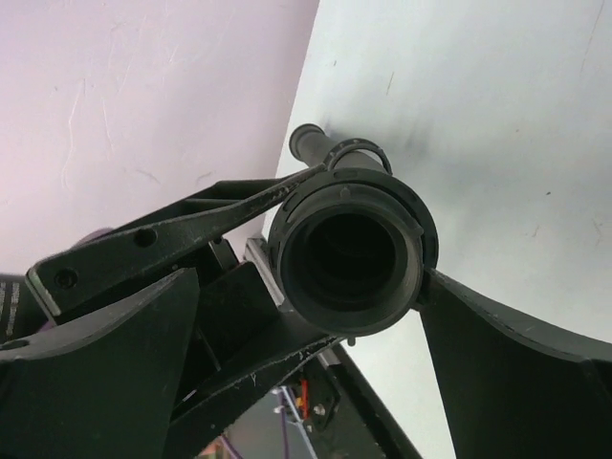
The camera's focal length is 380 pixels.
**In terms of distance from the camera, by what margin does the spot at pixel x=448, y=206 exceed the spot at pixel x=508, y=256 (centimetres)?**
5.3

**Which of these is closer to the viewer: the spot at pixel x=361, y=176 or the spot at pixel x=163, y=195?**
spot at pixel x=361, y=176

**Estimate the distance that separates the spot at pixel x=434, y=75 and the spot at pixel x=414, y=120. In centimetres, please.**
4.6

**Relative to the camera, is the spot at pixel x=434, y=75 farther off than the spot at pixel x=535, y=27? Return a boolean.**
true

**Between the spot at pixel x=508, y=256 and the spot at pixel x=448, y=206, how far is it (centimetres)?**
7.3

